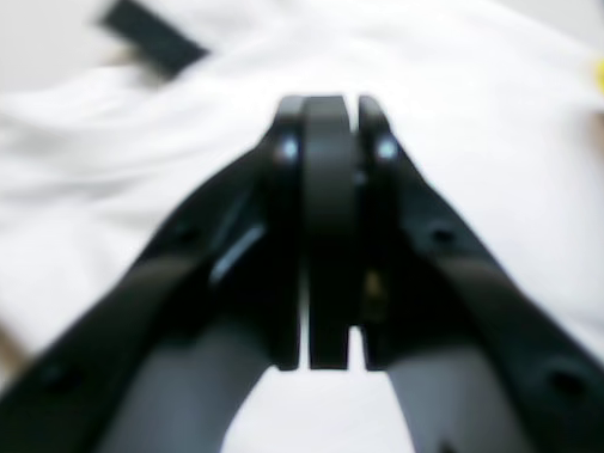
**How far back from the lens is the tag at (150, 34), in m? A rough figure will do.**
0.29

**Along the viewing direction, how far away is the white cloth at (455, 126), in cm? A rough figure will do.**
24

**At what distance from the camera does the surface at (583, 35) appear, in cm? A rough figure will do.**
26

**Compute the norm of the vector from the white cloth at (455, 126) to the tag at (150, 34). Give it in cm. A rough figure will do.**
14

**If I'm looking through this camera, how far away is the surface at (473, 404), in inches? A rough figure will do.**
3

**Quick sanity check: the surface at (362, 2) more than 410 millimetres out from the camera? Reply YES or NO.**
NO

